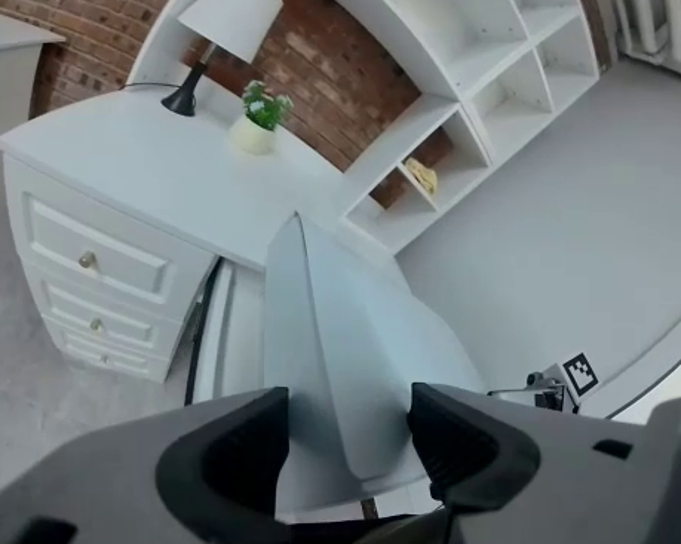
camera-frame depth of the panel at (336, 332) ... 0.105 metres
